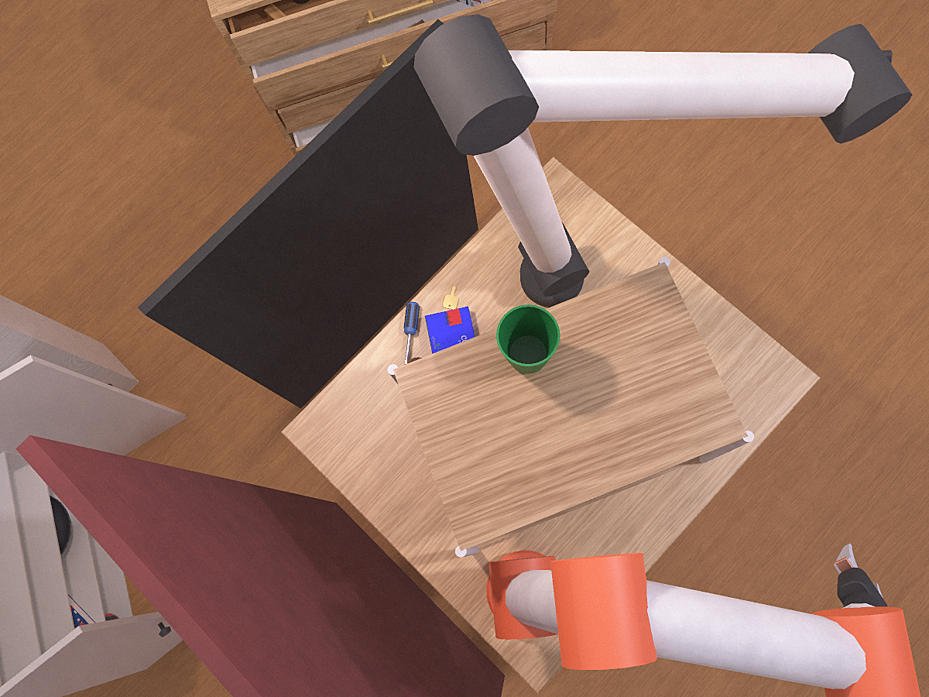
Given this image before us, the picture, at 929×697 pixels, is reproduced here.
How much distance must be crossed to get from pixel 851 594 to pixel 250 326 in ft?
3.950

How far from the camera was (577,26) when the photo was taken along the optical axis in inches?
100.30

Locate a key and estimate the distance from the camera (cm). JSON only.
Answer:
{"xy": [450, 300], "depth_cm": 148.3}

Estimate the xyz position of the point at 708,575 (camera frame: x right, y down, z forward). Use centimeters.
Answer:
(63.5, 58.8, 215.1)

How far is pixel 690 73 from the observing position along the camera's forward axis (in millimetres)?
820

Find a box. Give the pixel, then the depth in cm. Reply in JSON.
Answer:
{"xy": [449, 328], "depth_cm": 144.6}

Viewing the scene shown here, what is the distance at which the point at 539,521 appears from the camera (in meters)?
1.379

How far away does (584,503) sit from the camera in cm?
138.1

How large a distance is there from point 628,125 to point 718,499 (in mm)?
1113

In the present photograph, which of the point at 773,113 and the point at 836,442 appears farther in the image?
the point at 836,442

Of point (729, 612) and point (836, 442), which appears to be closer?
point (729, 612)

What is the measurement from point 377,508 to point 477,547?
0.189m

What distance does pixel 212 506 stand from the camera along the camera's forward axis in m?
1.219

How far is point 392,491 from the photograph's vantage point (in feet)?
4.645

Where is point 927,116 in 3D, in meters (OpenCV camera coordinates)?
(1.338, -0.671, 2.395)

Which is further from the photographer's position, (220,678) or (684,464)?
(684,464)

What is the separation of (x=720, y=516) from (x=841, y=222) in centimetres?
90.5

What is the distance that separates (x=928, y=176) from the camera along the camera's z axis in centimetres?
235.3

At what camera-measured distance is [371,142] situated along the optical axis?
1.563 metres
